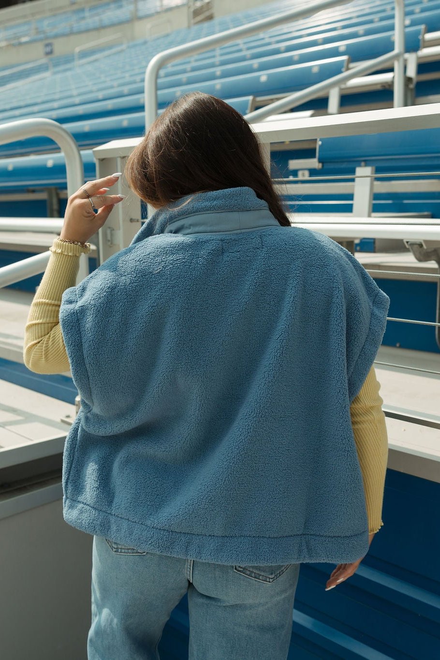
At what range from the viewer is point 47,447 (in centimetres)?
121

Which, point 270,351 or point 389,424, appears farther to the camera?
point 389,424

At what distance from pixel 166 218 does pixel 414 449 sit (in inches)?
20.8

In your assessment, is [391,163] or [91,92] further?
[91,92]

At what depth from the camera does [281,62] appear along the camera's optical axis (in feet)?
11.3

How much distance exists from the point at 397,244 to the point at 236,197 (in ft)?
5.22

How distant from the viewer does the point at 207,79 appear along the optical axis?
12.7ft

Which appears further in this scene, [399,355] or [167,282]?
[399,355]

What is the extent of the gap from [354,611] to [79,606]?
23.2 inches

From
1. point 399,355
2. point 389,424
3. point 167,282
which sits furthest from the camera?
point 399,355

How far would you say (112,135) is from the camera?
313 centimetres

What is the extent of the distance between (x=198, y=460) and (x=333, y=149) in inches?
32.9

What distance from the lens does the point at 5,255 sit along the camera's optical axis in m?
3.28

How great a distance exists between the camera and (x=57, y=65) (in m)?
8.43

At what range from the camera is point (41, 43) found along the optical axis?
9148 millimetres

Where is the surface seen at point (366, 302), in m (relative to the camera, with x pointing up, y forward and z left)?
(0.03, 0.71, -0.17)

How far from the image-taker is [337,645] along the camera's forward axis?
3.44 feet

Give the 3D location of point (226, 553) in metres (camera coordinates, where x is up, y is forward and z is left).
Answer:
(-0.25, 0.67, -0.01)

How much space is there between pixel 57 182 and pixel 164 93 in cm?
136

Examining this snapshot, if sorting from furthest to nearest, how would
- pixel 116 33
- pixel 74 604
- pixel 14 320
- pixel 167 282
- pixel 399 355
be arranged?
1. pixel 116 33
2. pixel 14 320
3. pixel 399 355
4. pixel 74 604
5. pixel 167 282

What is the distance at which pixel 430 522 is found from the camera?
0.96 metres

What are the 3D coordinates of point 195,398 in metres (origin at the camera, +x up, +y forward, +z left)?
(-0.08, 0.68, 0.03)

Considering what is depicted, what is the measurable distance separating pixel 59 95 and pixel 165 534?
5.47m
